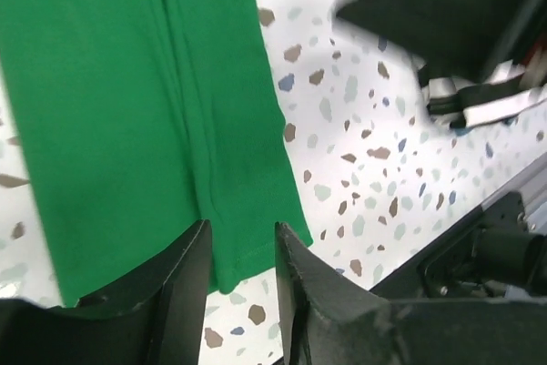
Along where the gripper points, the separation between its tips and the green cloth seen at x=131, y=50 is 13.7 cm.
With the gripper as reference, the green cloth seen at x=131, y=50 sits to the left.
